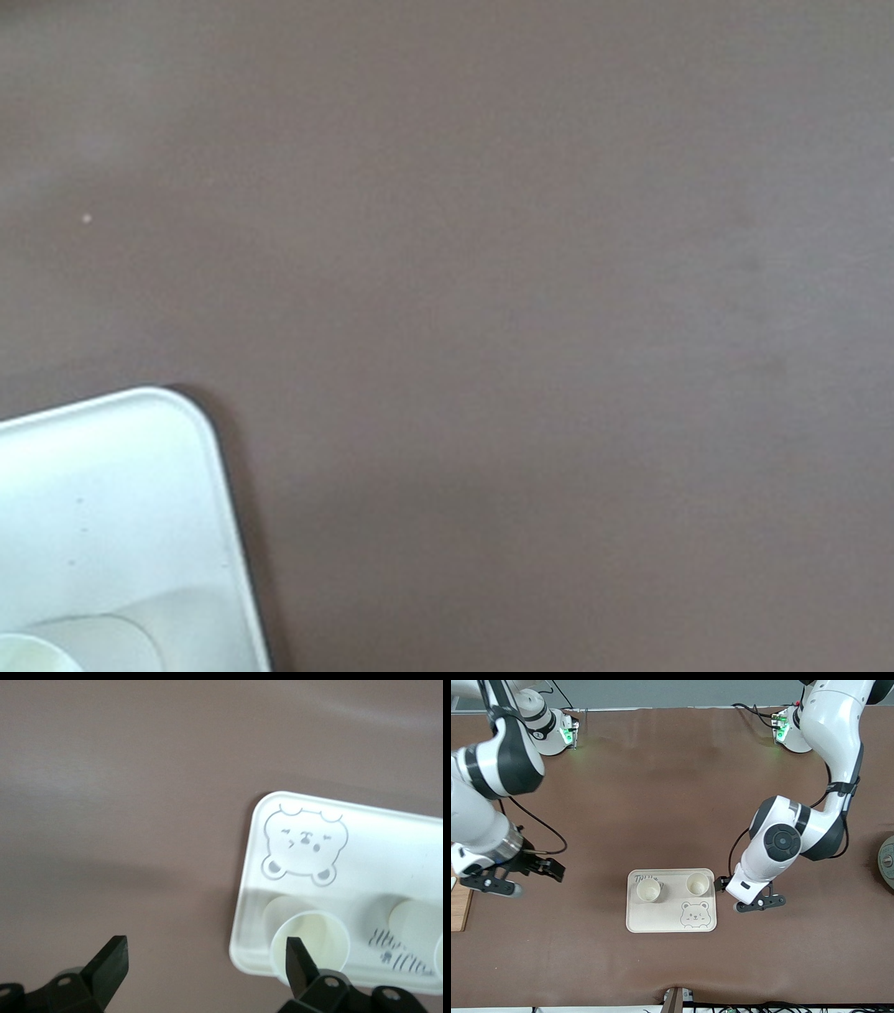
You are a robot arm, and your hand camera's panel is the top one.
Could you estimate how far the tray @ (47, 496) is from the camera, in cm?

48.4 cm

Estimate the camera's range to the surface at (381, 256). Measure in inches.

18.5 in

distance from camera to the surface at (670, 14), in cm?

45.7 cm

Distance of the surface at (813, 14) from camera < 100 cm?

yes

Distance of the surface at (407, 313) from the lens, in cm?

46.6 cm

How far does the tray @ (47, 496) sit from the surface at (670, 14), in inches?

14.6 in

